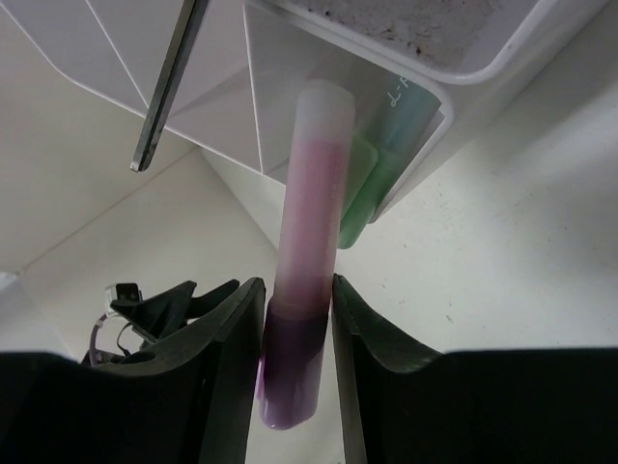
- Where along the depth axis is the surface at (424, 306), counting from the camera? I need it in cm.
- 37.9 centimeters
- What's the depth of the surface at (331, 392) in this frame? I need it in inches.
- 37.7 inches
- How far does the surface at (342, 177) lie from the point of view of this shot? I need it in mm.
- 129 millimeters
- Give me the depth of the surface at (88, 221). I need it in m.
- 0.955 meters
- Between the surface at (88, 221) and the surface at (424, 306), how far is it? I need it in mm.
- 893 millimeters
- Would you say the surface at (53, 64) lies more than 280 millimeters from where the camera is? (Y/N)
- N
